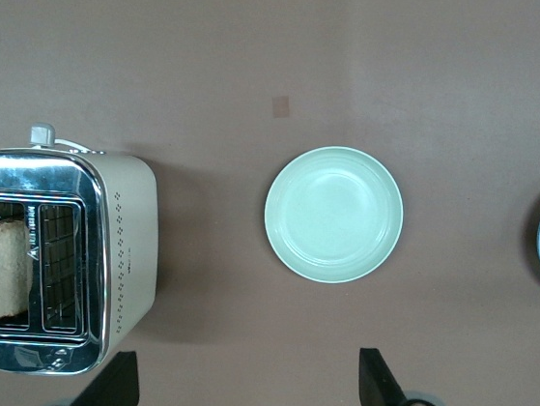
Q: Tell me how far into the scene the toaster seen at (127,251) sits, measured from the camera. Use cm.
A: 44.0 centimetres
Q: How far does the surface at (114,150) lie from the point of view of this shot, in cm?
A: 56.2 centimetres
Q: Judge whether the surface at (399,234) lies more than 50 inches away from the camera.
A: no
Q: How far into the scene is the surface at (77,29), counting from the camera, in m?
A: 0.545 metres
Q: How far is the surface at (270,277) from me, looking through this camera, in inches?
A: 22.6 inches
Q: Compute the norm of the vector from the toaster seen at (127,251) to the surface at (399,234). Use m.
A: 0.373 metres
